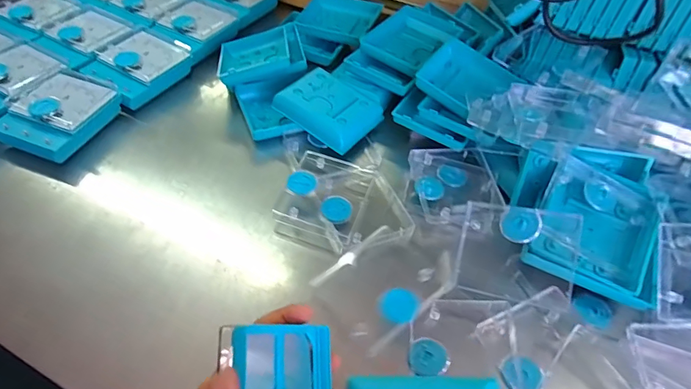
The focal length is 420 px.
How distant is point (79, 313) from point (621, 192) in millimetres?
543

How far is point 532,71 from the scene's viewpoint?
1.695 ft

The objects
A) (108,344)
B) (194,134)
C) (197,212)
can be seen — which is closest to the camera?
(108,344)

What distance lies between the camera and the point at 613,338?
387mm

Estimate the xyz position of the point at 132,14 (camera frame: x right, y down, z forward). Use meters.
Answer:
(-0.325, -0.272, 0.623)

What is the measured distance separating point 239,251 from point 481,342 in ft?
0.792

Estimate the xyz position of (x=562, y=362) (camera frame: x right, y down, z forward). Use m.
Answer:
(0.194, 0.151, 0.387)

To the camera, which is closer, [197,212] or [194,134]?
[197,212]

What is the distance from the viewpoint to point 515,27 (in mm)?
562

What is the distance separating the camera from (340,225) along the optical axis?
0.445 meters

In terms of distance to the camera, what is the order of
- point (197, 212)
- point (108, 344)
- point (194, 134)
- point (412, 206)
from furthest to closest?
point (194, 134) > point (412, 206) > point (197, 212) > point (108, 344)

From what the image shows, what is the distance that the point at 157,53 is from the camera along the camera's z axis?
562mm

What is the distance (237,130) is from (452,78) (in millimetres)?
277

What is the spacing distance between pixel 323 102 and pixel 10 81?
0.390 meters

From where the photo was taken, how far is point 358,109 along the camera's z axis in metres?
0.515

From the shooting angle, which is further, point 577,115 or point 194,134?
point 194,134

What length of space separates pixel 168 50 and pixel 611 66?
1.815ft

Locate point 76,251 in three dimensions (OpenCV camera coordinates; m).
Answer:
(-0.273, 0.058, 0.408)

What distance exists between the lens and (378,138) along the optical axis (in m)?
0.561

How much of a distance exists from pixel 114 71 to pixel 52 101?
9.2 cm

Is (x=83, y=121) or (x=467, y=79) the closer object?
(x=83, y=121)

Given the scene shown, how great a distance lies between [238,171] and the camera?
0.494 m

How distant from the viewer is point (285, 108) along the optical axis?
0.512 meters
